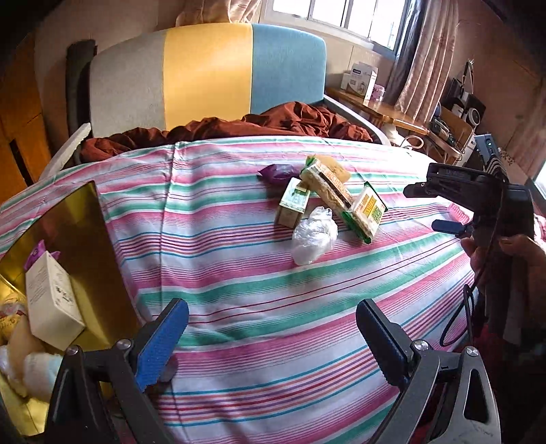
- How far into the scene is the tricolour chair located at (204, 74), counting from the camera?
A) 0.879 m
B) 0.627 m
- B
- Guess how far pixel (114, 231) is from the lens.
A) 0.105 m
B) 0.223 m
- B
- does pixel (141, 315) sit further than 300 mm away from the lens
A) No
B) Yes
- A
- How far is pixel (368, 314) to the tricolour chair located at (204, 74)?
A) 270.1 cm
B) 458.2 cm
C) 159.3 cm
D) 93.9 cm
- D
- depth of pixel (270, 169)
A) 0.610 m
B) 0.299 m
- B
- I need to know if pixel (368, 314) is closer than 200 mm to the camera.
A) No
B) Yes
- B
